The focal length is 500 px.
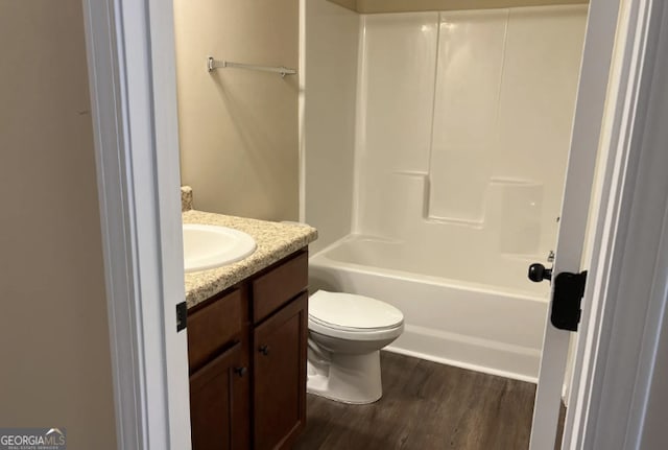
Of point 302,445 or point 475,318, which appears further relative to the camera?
point 475,318

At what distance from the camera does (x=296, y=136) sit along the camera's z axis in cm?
268

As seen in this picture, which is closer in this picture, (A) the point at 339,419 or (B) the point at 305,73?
(A) the point at 339,419

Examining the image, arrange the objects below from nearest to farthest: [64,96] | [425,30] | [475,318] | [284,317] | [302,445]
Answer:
[64,96] < [284,317] < [302,445] < [475,318] < [425,30]

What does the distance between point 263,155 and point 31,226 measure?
1537mm

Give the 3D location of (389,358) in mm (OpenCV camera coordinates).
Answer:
(304, 727, 2713)

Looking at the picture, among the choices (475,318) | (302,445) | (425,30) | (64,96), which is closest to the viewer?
(64,96)

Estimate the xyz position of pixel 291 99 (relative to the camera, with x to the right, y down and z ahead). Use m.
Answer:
(-0.22, -0.65, 2.60)

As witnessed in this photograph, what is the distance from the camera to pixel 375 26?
3.28 metres

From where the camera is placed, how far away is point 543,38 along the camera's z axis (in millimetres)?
2900

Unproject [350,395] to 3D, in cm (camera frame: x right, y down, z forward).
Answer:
(7, 78, 230)

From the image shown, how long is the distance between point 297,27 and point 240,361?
1797 millimetres

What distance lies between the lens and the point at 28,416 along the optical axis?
3.57 ft

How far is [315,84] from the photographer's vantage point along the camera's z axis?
2.77 m

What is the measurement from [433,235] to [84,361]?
273 centimetres

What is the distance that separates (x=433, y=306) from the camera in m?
2.64

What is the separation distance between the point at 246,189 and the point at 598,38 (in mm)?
1792

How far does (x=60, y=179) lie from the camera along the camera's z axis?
878mm

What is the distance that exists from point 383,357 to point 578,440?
6.87ft

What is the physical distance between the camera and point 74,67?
0.81 metres

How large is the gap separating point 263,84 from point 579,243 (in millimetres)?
1846

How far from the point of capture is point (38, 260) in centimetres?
95
